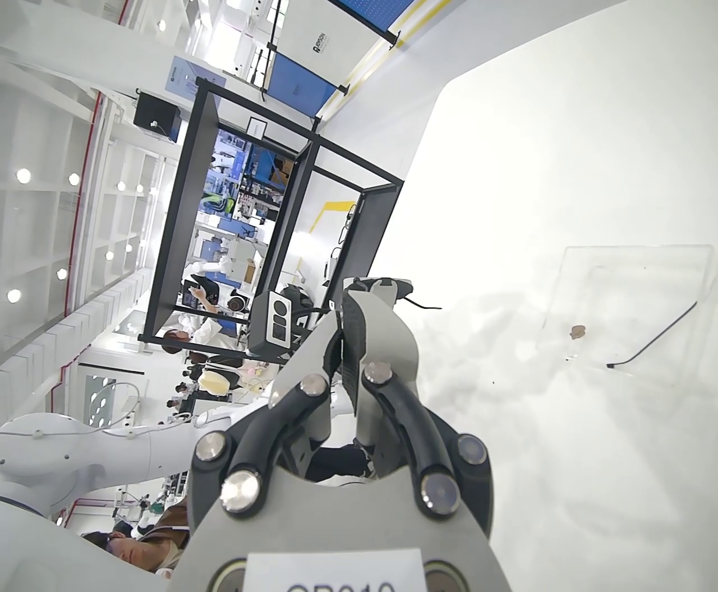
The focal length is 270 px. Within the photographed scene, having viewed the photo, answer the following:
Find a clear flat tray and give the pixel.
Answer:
[645, 281]

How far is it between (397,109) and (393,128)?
187mm

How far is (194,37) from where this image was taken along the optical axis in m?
3.980

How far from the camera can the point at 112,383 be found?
4.113 metres

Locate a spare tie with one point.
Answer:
[652,342]

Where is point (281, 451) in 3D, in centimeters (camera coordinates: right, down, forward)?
(-1.9, 4.1, 7.1)

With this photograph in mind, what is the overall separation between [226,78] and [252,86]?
381 millimetres

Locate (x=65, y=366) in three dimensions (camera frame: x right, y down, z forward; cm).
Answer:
(-430.0, 107.5, 383.0)

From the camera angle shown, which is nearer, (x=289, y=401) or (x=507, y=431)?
(x=289, y=401)

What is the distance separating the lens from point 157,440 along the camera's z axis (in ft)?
1.451

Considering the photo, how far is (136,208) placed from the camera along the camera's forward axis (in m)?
4.793

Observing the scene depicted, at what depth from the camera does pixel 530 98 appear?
13.80 inches

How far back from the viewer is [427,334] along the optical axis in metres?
0.407

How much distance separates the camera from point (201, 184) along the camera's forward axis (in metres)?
0.951

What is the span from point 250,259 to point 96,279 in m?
3.307

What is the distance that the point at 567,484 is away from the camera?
0.215m

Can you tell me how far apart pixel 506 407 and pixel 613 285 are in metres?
0.154

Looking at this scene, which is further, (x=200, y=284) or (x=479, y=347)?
(x=200, y=284)
